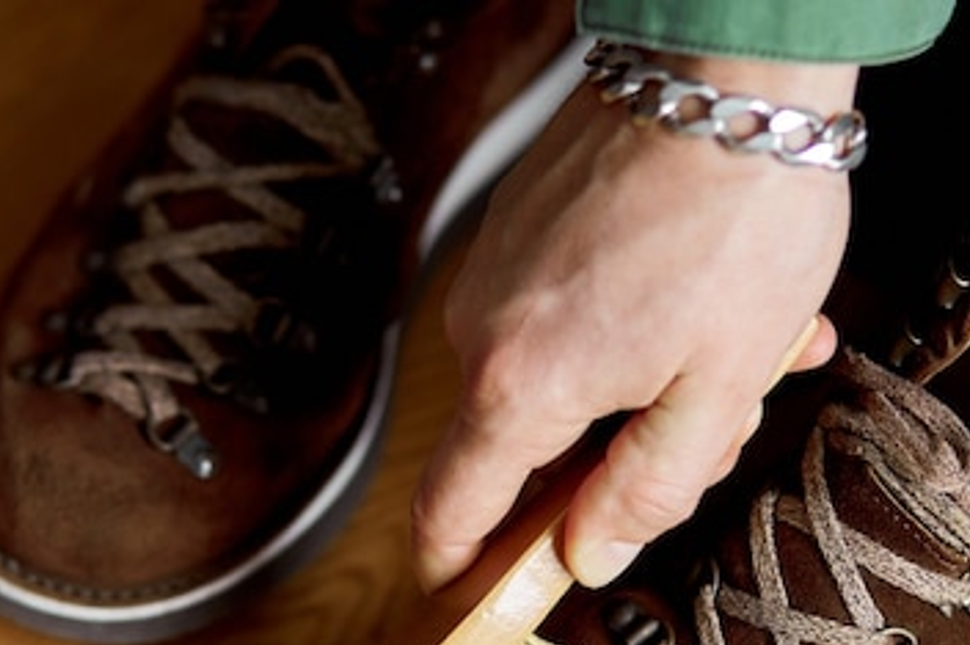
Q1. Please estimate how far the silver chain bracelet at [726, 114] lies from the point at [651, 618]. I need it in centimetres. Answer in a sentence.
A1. I'd say 15.6 cm.

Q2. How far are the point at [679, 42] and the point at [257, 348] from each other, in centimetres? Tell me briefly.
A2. Looks like 22.7 cm.

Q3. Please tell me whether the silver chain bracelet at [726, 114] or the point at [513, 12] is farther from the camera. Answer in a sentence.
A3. It's the point at [513, 12].

